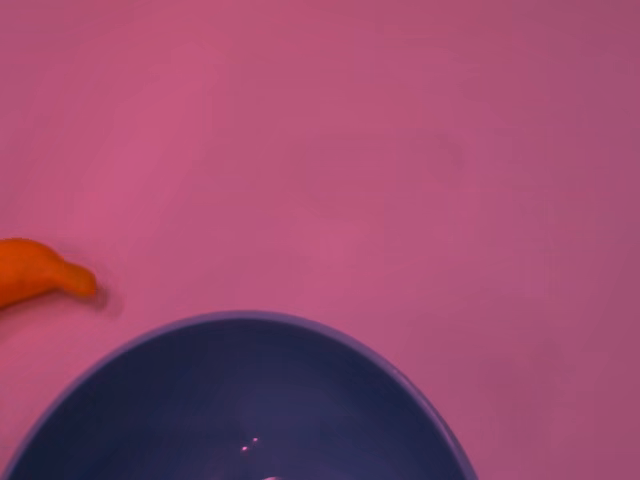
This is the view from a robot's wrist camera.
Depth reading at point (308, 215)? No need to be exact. 34 centimeters
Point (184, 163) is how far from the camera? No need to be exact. 37 centimeters
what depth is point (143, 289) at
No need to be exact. 34 centimeters
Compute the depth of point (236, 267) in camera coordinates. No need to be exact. 33 centimeters
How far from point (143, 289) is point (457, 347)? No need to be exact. 17 centimeters
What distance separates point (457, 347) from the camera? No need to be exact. 30 centimeters
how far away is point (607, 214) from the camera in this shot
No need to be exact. 32 centimeters
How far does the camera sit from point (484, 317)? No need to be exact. 30 centimeters
